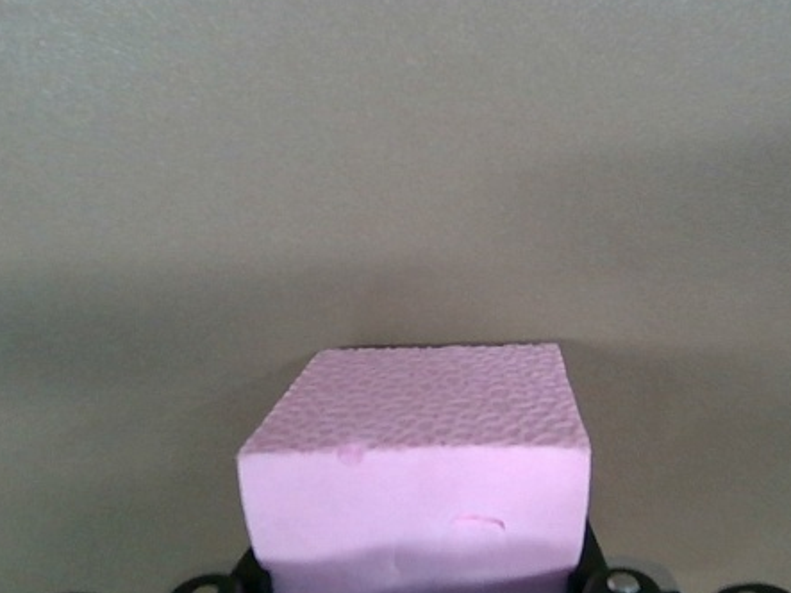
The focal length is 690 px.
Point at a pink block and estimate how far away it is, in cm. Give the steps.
Pixel: (413, 477)
Opposite edges: (246, 521), (584, 514)
Size in the image = sqrt((584 - 246)**2 + (521 - 514)**2) = 338 px
Real size ~ 5.7 cm
Distance = focal length * real size / size in the image = 690 * 5.7 / 338 = 11.6 cm
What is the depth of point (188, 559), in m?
0.189
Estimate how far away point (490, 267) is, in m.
0.170
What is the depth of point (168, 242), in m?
0.168
